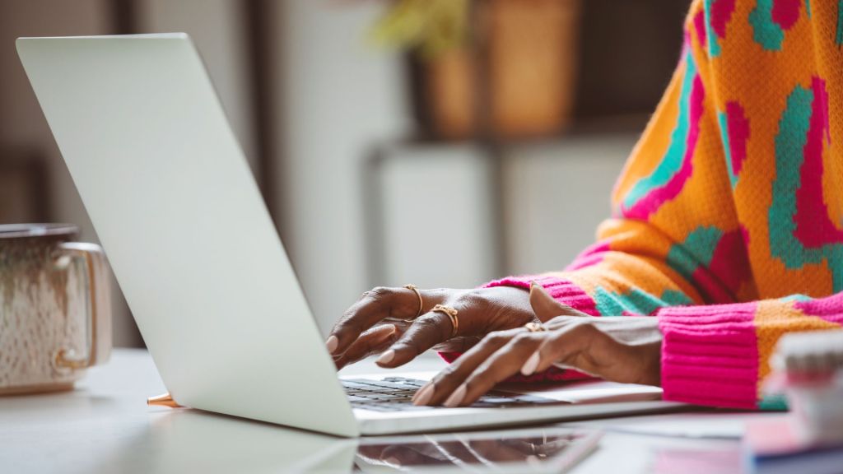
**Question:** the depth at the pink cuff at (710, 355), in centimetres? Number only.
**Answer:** 108.9

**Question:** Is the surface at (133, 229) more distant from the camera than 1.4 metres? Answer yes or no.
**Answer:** no

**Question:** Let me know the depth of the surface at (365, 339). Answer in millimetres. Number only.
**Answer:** 1244

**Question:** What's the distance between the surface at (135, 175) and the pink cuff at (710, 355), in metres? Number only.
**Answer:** 0.391

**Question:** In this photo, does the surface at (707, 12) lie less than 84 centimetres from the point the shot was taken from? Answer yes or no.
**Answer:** no

